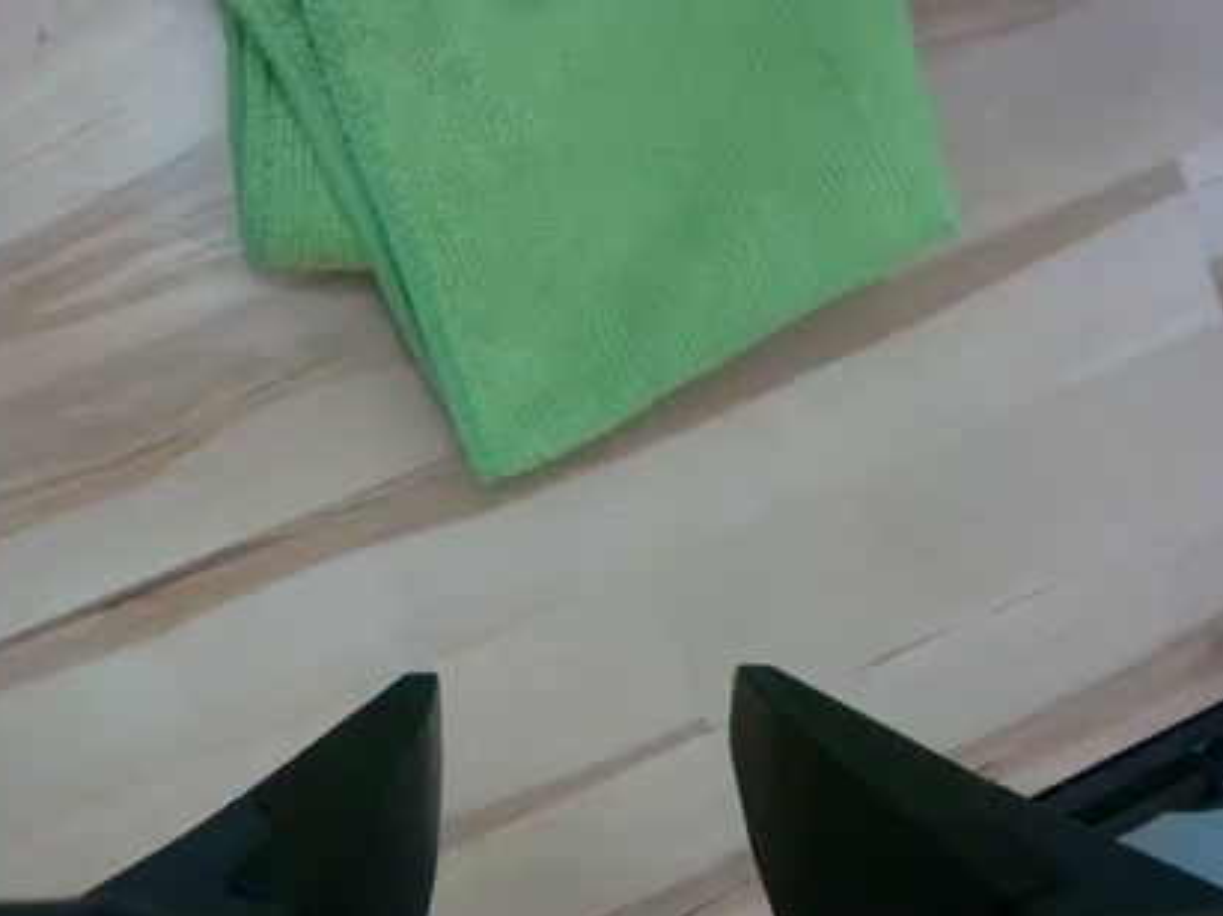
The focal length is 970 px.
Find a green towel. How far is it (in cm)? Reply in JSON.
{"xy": [614, 176], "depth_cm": 20.8}
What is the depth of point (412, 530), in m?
0.23
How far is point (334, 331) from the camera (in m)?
0.22
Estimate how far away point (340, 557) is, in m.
0.22
